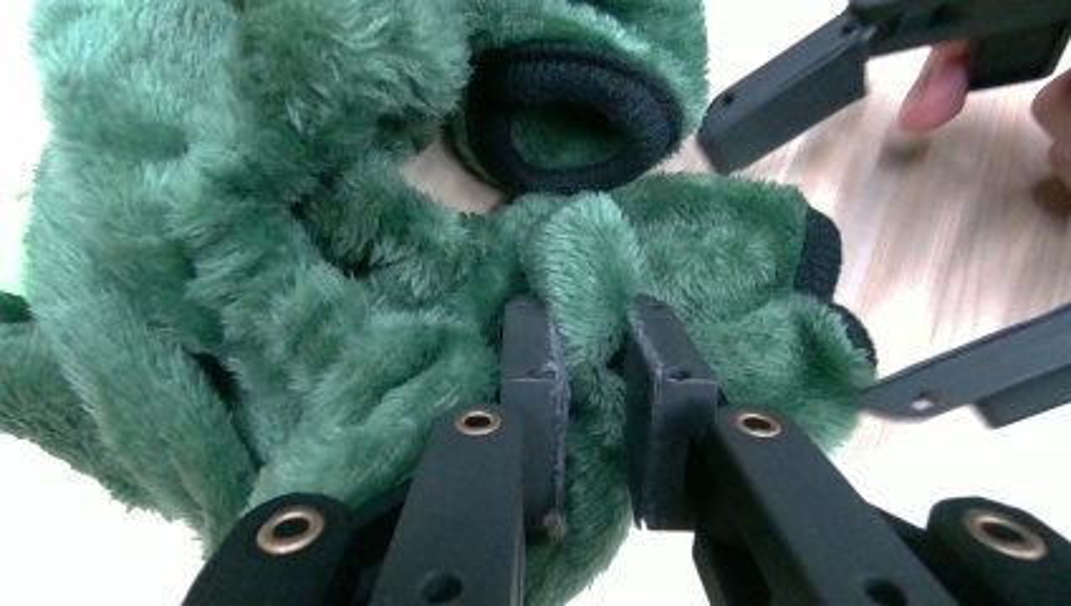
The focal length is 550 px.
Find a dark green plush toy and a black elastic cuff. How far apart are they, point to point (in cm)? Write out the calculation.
Dark green plush toy: pixel (251, 334), depth ≈ 8.8 cm
Black elastic cuff: pixel (534, 77), depth ≈ 10.7 cm
Difference in the image plane ≈ 6.7 cm
Depth difference = 10.7 − 8.8 = 1.9 cm
Straight-line distance = √(difference in the image plane² + depth difference²) = √(6.7² + 1.9²) = 7.0 cm
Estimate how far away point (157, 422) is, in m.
0.088
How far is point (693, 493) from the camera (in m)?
0.073
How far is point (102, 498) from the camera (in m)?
0.100
